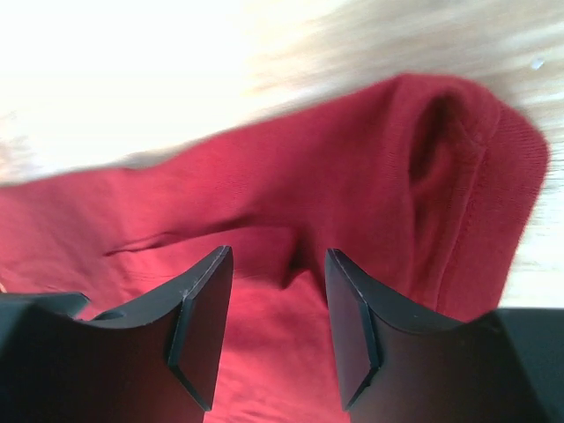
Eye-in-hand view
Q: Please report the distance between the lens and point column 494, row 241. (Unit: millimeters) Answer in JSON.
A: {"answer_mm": 115}
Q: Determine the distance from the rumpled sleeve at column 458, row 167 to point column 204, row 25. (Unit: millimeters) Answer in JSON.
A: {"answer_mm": 119}
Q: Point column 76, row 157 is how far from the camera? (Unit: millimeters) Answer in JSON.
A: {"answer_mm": 253}
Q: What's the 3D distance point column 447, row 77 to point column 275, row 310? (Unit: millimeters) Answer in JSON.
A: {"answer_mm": 130}
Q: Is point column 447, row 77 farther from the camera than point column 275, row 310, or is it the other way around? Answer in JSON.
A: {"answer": "point column 275, row 310"}
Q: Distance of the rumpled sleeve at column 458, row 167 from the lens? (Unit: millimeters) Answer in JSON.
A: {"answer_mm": 109}
